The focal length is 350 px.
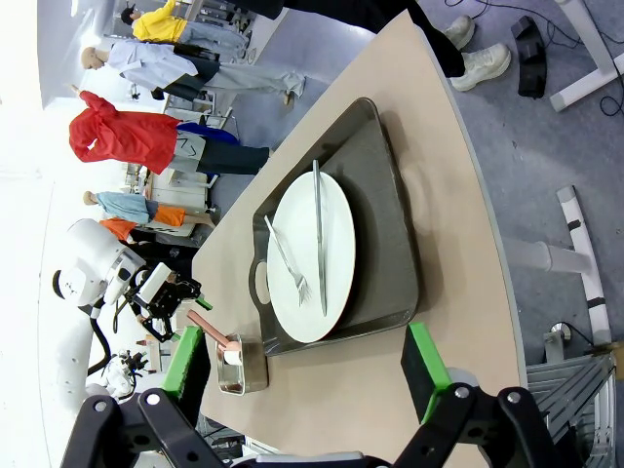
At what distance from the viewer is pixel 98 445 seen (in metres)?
0.070

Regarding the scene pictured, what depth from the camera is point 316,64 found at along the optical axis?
7.567ft

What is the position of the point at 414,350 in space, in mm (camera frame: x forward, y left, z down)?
(120, -37, 40)

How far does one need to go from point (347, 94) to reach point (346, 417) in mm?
475

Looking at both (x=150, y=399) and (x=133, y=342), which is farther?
(x=133, y=342)

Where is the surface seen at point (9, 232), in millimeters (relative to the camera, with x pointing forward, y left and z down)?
(2766, 3244, -91)

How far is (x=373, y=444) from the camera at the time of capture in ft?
1.276

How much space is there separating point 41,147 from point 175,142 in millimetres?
2520

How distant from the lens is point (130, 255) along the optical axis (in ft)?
2.077

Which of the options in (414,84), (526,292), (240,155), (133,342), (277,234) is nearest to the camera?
(414,84)

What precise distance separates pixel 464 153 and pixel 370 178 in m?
0.138

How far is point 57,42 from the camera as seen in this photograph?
9.133ft

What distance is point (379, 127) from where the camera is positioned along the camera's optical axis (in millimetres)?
405

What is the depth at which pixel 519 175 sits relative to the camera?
1035mm

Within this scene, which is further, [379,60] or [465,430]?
[379,60]

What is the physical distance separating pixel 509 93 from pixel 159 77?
195.0 centimetres

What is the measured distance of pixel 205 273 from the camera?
1140 mm

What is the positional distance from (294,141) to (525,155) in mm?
835

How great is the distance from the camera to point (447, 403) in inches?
3.46

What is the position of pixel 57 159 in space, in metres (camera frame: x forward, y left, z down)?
(3.233, 2.942, -0.938)

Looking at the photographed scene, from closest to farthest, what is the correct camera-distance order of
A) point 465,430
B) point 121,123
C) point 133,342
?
point 465,430 → point 121,123 → point 133,342

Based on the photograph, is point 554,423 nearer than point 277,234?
Yes

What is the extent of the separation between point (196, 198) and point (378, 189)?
13.217 feet
